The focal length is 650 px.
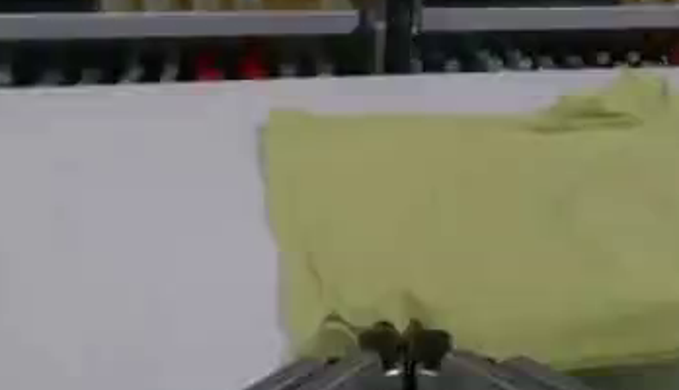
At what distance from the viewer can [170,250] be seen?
1.242 ft

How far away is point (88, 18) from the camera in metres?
1.027

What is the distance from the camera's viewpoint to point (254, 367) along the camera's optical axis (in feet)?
0.986

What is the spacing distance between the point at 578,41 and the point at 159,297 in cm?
131.3

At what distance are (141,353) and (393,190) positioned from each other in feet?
0.690

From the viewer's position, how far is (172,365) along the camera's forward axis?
0.300 m

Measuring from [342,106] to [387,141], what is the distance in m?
0.079

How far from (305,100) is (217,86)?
0.283 ft

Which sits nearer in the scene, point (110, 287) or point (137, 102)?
point (110, 287)

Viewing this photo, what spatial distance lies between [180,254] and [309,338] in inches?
4.04

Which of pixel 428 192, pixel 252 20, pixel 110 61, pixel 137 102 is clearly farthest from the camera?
pixel 110 61

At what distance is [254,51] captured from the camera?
124.4 cm

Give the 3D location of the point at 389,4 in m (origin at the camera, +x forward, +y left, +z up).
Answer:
(1.022, -0.080, 0.305)

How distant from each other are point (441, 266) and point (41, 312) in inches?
8.44

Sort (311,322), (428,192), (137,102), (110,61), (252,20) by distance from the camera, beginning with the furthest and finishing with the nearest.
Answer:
1. (110,61)
2. (252,20)
3. (137,102)
4. (428,192)
5. (311,322)

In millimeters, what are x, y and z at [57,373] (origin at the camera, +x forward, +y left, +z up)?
(295, 126, -80)

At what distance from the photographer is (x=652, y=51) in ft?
4.585

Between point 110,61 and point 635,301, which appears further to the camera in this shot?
point 110,61

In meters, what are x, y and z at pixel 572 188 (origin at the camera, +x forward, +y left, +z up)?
(0.464, -0.170, 0.005)

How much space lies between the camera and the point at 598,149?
1.707 ft

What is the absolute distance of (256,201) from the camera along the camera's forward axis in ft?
1.409

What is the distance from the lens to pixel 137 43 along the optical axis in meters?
1.280

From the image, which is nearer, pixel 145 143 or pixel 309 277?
pixel 309 277
